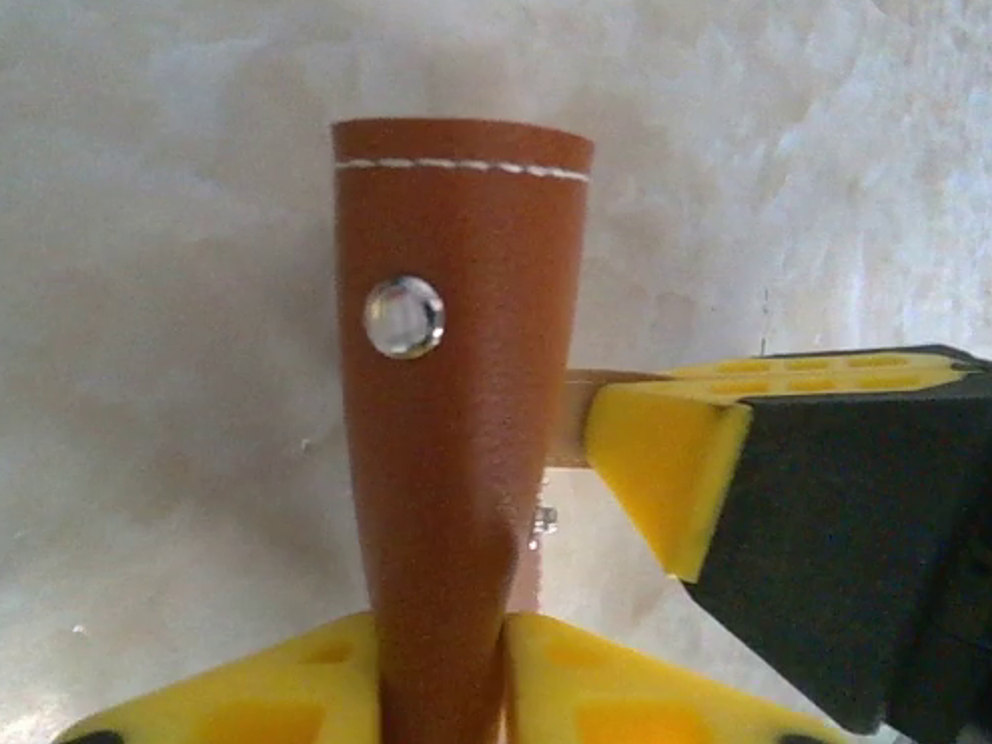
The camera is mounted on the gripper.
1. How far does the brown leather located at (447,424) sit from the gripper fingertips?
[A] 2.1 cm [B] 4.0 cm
B
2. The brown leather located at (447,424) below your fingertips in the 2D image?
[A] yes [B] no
B
